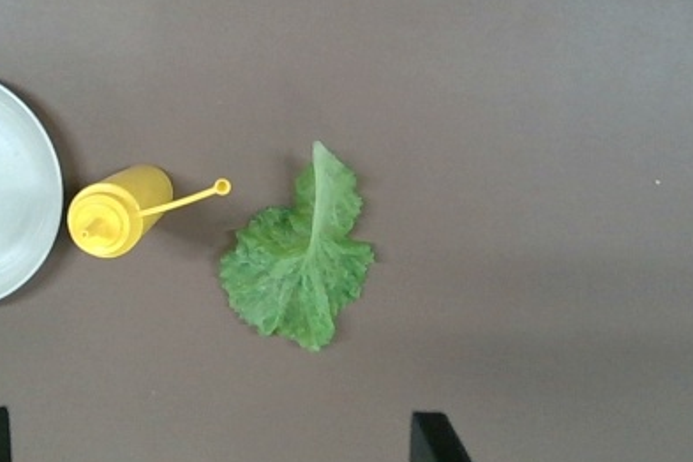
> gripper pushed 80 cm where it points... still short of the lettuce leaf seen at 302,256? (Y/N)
N
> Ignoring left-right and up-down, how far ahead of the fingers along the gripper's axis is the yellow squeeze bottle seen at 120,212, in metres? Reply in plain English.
The gripper's remaining advance to be level with the yellow squeeze bottle seen at 120,212 is 0.255 m.
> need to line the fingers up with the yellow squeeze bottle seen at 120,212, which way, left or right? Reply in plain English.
In this image, the yellow squeeze bottle seen at 120,212 sits on the gripper's left.
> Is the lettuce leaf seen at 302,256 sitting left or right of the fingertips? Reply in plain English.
Relative to the gripper, the lettuce leaf seen at 302,256 is on the right.
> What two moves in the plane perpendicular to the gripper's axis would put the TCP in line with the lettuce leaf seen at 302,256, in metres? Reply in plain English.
The sideways and vertical offset from the gripper's axis to the lettuce leaf seen at 302,256 is 0.047 m to the right and 0.045 m down.
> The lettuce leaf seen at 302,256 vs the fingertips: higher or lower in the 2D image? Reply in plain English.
In the 2D image, the lettuce leaf seen at 302,256 appears higher than the fingertips.
